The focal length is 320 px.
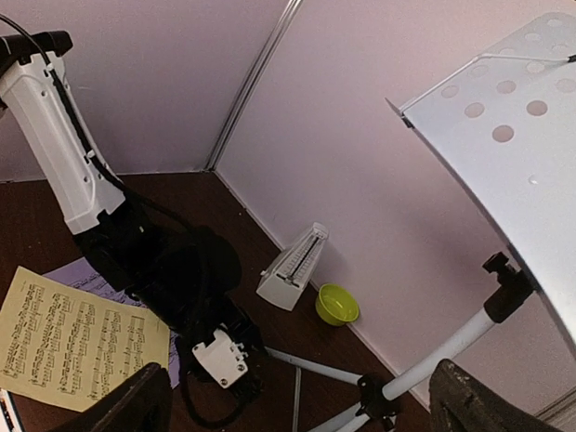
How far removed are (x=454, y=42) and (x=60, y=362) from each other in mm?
942

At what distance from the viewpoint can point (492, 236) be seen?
21.74 inches

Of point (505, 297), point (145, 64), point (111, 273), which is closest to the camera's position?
point (505, 297)

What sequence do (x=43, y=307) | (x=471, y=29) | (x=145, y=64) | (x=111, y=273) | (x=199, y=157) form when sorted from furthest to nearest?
(x=199, y=157) > (x=145, y=64) > (x=471, y=29) > (x=43, y=307) > (x=111, y=273)

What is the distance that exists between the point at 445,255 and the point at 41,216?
33.95 inches

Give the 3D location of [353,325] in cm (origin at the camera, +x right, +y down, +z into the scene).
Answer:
(16.6, 28.0, 76.0)

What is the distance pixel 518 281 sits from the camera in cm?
19.7

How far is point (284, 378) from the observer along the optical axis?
0.55 metres

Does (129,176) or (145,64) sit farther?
(129,176)

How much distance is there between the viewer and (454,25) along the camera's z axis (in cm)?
53.8

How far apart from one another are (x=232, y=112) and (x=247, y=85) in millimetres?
99

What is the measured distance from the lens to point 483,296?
56.9 cm

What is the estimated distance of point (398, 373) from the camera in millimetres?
695

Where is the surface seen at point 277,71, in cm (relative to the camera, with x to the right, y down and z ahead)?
(-3.2, -41.9, 84.8)

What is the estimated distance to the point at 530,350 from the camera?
49.9 cm

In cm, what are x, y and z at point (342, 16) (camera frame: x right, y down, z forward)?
(14.0, -52.3, 70.4)

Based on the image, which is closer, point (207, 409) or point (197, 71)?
point (207, 409)

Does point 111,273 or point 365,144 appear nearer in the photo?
point 111,273

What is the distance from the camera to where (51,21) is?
0.41 meters

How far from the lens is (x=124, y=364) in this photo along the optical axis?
0.41m

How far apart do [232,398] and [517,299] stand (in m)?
0.45

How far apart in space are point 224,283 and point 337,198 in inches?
20.49

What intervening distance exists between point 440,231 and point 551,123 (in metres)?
0.48
